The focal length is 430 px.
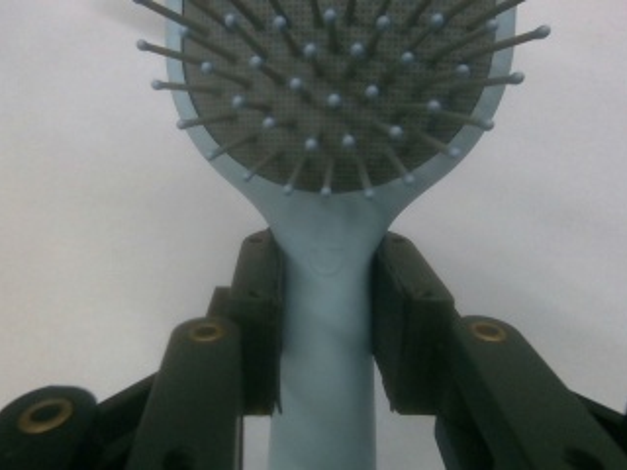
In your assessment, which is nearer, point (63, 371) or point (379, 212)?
point (379, 212)

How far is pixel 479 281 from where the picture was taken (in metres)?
0.180

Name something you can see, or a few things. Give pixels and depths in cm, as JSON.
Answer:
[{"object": "blue hairbrush handle", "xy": [322, 331], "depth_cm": 8.9}]

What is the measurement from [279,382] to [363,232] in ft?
0.112

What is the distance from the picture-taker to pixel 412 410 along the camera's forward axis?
8.0 cm

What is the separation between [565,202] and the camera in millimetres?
197

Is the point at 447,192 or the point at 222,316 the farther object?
the point at 447,192

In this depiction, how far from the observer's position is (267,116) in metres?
0.084

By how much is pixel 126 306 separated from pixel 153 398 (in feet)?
0.450

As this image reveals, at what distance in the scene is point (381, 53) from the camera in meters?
0.080

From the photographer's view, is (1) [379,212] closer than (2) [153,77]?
Yes

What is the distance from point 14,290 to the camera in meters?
0.181

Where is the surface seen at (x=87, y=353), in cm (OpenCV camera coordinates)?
(-9.3, 4.9, 16.9)

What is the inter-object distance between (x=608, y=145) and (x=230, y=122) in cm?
20.2

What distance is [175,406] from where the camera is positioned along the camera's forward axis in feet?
0.175

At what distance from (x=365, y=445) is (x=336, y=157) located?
0.062m

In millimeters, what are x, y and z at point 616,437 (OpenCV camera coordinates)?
(43, 29, 63)

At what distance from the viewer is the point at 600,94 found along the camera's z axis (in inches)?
8.85
